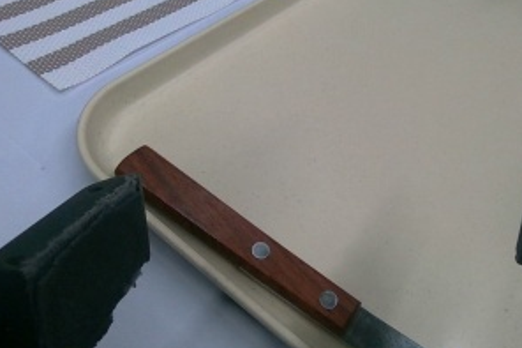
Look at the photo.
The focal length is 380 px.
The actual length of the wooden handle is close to 97 mm.
